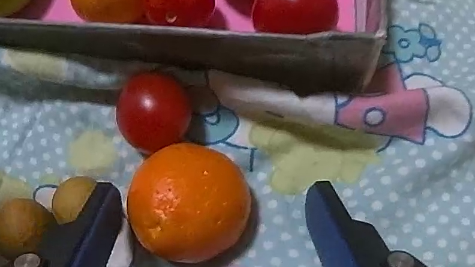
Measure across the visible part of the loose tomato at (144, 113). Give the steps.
True size ≈ 2.8 cm
Edges: (117, 125), (189, 94)
Apparent size = sqrt((189 - 117)^2 + (125 - 94)^2) = 78 px
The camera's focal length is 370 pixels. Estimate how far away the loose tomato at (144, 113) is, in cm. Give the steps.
Depth = focal length * true size / apparent size = 370 * 2.8 / 78 = 13.3 cm
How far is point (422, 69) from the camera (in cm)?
13.4
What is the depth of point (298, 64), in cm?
11.7
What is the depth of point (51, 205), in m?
0.13
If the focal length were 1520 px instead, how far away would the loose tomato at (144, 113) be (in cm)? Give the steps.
Depth = focal length * true size / apparent size = 1520 * 2.8 / 78 = 54.6 cm
